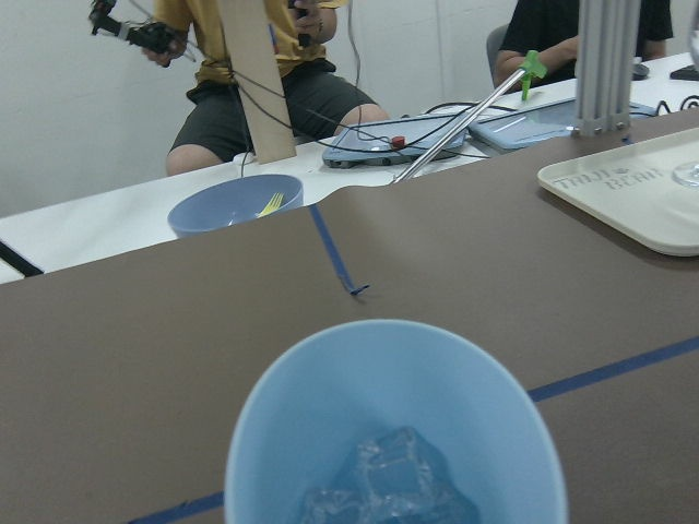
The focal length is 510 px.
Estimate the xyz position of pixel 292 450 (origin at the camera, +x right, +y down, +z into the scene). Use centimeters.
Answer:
(-2.2, 7.2, 19.7)

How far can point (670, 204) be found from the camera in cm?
47.4

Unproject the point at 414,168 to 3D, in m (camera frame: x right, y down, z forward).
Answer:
(0.114, -0.171, 0.901)

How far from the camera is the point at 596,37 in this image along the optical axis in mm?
603

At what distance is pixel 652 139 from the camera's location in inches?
23.27

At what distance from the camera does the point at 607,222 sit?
45.5 centimetres

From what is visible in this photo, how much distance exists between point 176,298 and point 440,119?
81.6 centimetres

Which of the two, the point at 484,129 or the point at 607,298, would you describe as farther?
the point at 484,129

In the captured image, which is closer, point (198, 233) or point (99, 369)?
point (99, 369)

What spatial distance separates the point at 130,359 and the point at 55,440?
0.09 m

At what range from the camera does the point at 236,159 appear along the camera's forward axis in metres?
1.22

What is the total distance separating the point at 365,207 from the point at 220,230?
18.1 centimetres

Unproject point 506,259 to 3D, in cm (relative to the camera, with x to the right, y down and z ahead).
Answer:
(13.8, -0.5, 44.8)

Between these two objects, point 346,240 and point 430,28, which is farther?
point 430,28

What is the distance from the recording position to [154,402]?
1.211ft

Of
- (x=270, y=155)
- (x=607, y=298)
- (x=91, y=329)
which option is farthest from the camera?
(x=270, y=155)

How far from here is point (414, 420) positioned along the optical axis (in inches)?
8.43

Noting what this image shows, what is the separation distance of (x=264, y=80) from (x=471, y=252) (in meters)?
0.82

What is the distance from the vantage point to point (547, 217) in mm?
499

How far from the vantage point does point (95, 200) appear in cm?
117.8

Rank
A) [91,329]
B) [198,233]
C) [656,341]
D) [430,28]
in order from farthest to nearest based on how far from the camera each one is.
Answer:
[430,28]
[198,233]
[91,329]
[656,341]

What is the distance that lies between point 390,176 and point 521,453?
0.83 m
